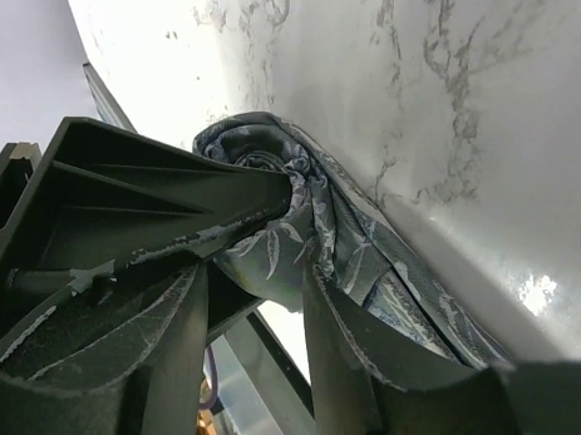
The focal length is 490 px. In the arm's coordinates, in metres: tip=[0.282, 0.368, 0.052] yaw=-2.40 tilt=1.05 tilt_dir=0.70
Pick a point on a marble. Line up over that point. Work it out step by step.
Marble: at (468, 50)
Spot straight below the gripper: (331, 236)
Error right in the image ≈ 0.019 m
Error up in the image ≈ 0.072 m
Image right, in the arm's axes = (cos(yaw), sin(yaw)) = (cos(-2.40), sin(-2.40)) = (-0.737, -0.675)
Image up, in the arm's axes = (-sin(yaw), cos(yaw)) = (0.675, -0.737)
Move = error right × image right + error up × image up = 0.019 × (-0.737, -0.675) + 0.072 × (0.675, -0.737) = (0.035, -0.066) m
Target = tip + move = (0.282, 0.368) + (0.035, -0.066) = (0.317, 0.302) m
Distance to move = √(0.035² + (-0.066)²) = 0.075 m
Lined up to begin with (within 0.02 m)? 0.075 ≥ 0.02, so no
